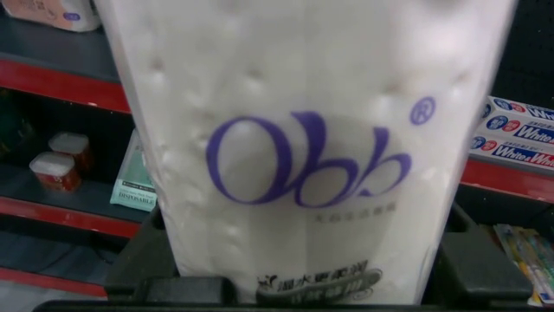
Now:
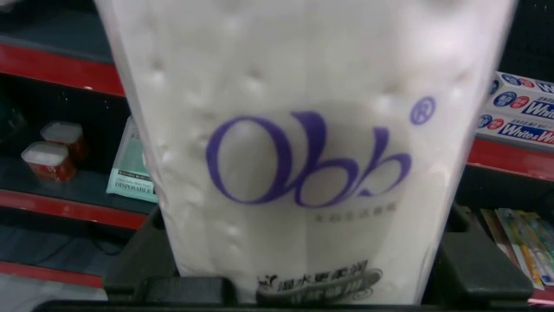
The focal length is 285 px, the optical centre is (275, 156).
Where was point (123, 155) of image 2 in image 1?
[127, 166]
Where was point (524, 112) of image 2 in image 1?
[515, 135]
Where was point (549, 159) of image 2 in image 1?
[541, 180]
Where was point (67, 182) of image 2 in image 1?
[72, 192]
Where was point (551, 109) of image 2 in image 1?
[542, 133]
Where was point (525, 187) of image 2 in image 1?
[523, 203]
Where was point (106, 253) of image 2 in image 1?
[107, 262]
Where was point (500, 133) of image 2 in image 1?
[494, 154]
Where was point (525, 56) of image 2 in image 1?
[520, 77]
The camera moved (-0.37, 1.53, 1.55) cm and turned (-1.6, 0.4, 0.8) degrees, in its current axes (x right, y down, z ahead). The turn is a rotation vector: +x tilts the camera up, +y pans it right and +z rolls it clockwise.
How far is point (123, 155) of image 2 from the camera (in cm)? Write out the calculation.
Match in image 1: (127, 166)
Lens distortion: small
Corrected for the turn = (127, 166) rotated by (1.6, -0.4, -0.8) degrees = (125, 160)
Shift in y = 160 - 155 = 5 px, too small to triangulate
Estimated depth: about 73.1 cm
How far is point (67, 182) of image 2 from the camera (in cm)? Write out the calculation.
Match in image 1: (72, 192)
Lens distortion: small
Corrected for the turn = (72, 192) rotated by (1.6, -0.4, -0.8) degrees = (70, 187)
Shift in y = 187 - 182 = 5 px, too small to triangulate
Estimated depth: about 73.5 cm
